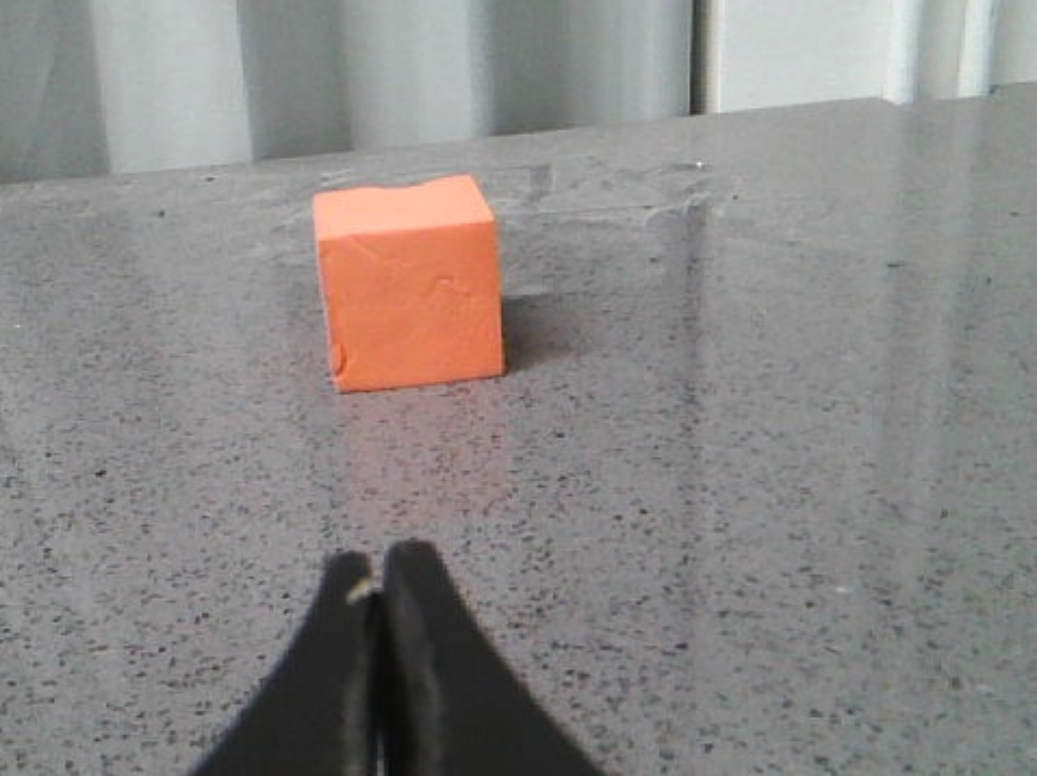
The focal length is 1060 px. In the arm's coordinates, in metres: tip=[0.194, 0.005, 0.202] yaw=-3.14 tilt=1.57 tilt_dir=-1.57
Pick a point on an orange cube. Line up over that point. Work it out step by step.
Orange cube: pixel (406, 254)
Going straight down, the gripper lands: below the image
Gap right in the image ≈ 0.001 m
Gap up in the image ≈ 0.241 m
Image right, in the arm's axes = (cos(yaw), sin(yaw)) = (cos(-3.14), sin(-3.14)) = (-1.000, -0.002)
Image up, in the arm's axes = (-sin(yaw), cos(yaw)) = (0.002, -1.000)
Move = gap right × image right + gap up × image up = 0.001 × (-1.000, -0.002) + 0.241 × (0.002, -1.000) = (-0.001, -0.241) m
Goal = tip + move = (0.194, 0.005) + (-0.001, -0.241) = (0.193, -0.236) m
Distance to move = √((-0.001)² + (-0.241)²) = 0.241 m
Already lined up (within 0.02 m)? 0.241 ≥ 0.02, so no
